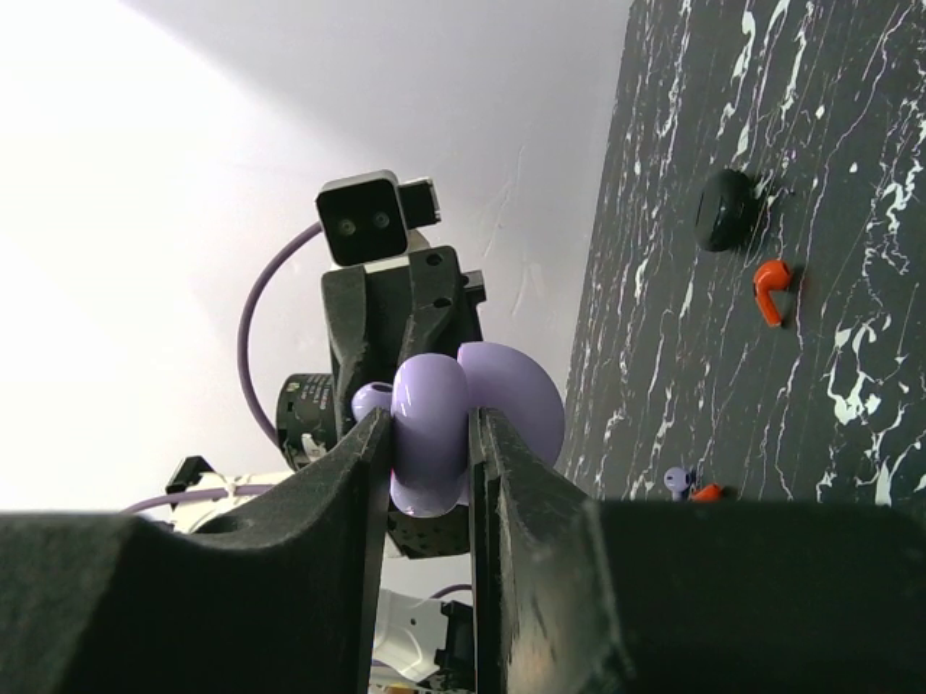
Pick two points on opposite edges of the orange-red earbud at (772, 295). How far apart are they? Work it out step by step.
Actual size ≈ 3.2 cm
Opposite edges: (772, 260), (772, 326)
Size in the image = 326 - 260 = 66 px
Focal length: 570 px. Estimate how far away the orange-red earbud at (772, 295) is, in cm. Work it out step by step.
Distance from the camera = focal length × actual size / size in the image = 570 × 3.2 / 66 = 27.6 cm
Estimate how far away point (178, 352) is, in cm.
81.6
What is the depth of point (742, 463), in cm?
29.8
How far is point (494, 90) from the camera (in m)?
0.77
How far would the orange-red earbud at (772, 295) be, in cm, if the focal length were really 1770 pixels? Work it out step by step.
Distance from the camera = focal length × actual size / size in the image = 1770 × 3.2 / 66 = 85.8 cm
